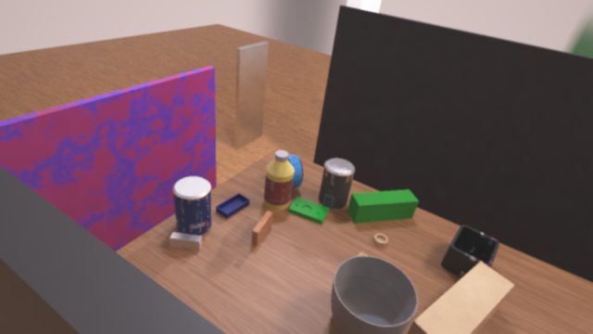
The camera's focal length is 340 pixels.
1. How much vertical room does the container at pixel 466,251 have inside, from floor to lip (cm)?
5.5 cm
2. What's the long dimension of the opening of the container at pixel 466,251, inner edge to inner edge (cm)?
8.7 cm
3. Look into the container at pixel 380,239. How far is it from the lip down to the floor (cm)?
0.9 cm
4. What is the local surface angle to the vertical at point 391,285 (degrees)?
8 deg
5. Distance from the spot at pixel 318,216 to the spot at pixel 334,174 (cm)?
10.6 cm
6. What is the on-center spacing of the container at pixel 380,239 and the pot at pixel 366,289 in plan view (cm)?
21.4 cm
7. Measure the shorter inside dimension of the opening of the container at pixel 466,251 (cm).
7.2 cm
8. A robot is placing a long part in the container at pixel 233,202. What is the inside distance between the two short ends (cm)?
7.1 cm
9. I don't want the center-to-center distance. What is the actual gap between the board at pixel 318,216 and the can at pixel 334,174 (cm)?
0.8 cm
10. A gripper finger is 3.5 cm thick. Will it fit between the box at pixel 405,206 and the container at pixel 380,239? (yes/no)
Yes
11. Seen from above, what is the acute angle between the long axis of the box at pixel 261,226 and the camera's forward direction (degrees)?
17 deg
